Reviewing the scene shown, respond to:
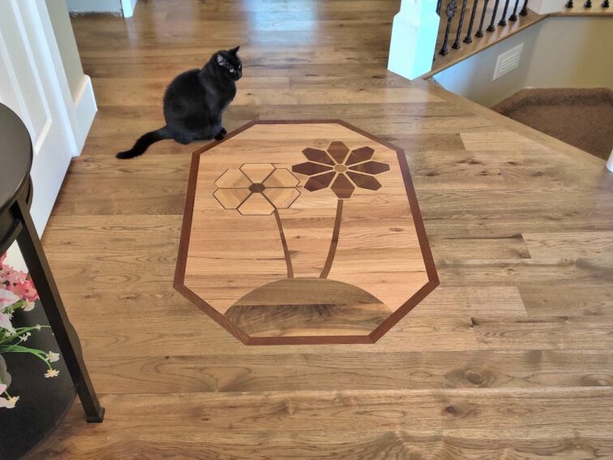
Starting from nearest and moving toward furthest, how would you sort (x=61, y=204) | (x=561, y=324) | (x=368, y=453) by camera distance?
(x=368, y=453)
(x=561, y=324)
(x=61, y=204)

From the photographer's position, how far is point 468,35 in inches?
125

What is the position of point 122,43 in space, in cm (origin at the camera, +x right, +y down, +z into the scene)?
(-99, -100, 327)

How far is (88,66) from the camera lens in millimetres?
3054

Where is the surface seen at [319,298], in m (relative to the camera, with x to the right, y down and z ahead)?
(0.04, 0.21, 1.89)

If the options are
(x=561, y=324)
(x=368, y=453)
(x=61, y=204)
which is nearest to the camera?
(x=368, y=453)

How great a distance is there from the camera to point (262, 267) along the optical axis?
6.55ft

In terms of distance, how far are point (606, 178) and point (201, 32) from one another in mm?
2216

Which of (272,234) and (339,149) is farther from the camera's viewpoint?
(339,149)

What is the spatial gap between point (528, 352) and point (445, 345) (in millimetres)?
233

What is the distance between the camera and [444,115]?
2761 mm

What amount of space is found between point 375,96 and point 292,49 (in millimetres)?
655

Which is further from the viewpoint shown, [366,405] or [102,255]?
[102,255]

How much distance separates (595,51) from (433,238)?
7.67 ft

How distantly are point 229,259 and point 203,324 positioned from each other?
0.28m

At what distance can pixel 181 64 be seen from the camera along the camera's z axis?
3096 mm

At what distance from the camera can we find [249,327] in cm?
181

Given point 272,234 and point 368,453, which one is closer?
point 368,453

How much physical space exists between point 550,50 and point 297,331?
2.71 meters

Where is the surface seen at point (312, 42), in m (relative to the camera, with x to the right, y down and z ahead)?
(0.03, -1.02, 3.34)

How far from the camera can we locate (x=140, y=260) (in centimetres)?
202

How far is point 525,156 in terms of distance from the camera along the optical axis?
2517mm

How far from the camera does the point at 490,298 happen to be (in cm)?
191
